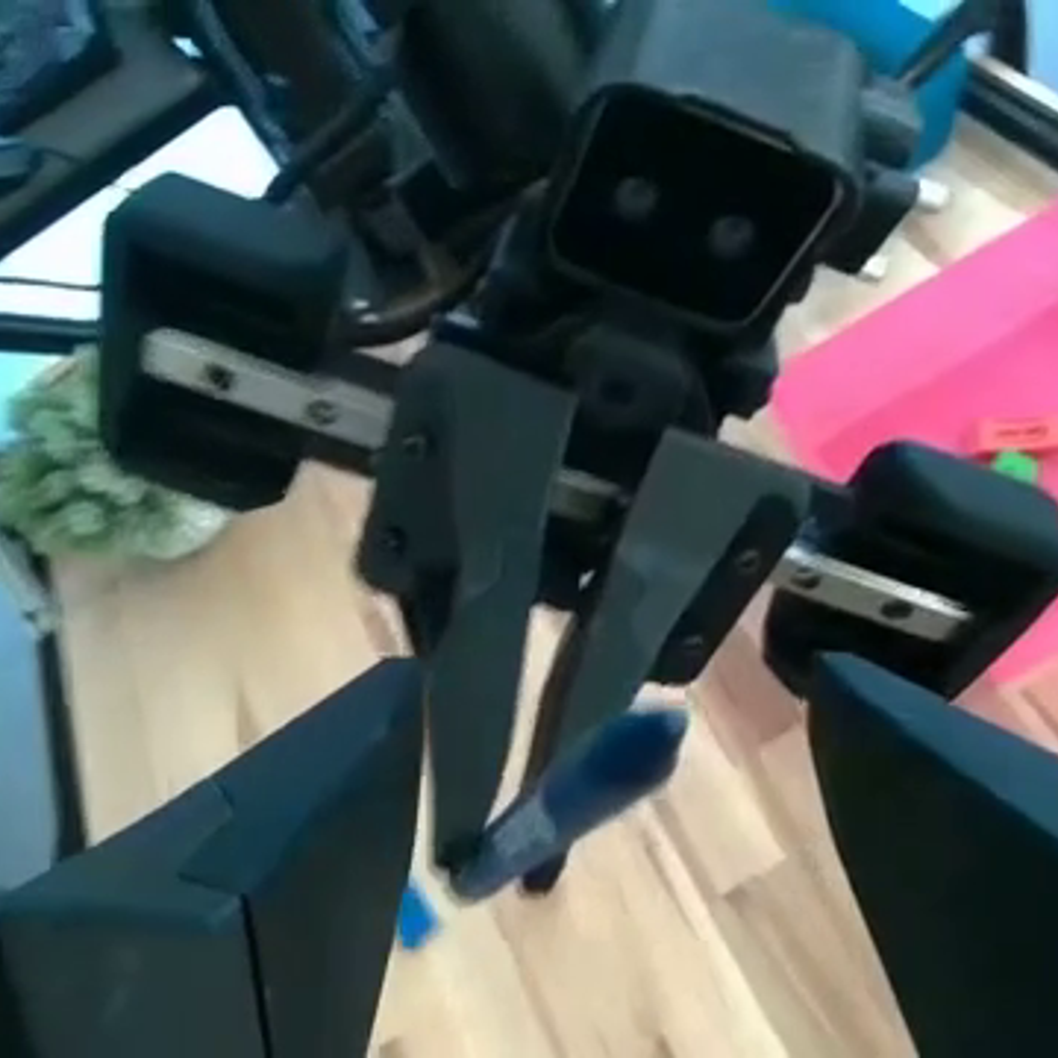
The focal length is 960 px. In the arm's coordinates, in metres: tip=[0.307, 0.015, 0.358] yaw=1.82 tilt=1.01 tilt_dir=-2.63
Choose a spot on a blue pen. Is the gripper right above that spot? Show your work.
Blue pen: pixel (515, 841)
Going straight down, the gripper lands at: (902, 1039)
Offset right in the image ≈ -0.019 m
Offset up in the image ≈ -0.012 m, ignoring height (the point only appears above the landing spot because of the viewpoint)
Image right, in the arm's axes = (cos(yaw), sin(yaw)) = (cos(1.82), sin(1.82)) = (-0.247, 0.969)
Image up, in the arm's axes = (-sin(yaw), cos(yaw)) = (-0.969, -0.247)
Move = offset right × image right + offset up × image up = -0.019 × (-0.247, 0.969) + (-0.012) × (-0.969, -0.247) = (0.016, -0.015) m
Goal = tip + move = (0.307, 0.015) + (0.016, -0.015) = (0.323, 0.000) m
Distance to move = √(0.016² + (-0.015)²) = 0.022 m
Lined up (within 0.02 m)? 0.022 ≥ 0.02, so no
